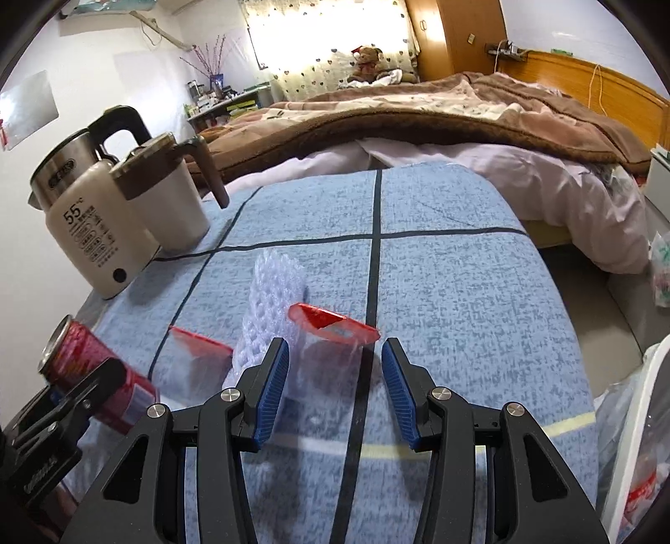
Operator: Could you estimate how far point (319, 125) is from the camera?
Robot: 42.3 cm.
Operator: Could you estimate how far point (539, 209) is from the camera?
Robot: 38.3 cm.
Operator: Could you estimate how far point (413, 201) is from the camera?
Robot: 22.3 cm.
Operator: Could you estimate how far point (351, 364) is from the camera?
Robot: 13.2 cm.
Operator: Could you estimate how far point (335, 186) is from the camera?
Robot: 27.0 cm.
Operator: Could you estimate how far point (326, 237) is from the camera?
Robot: 21.4 cm.
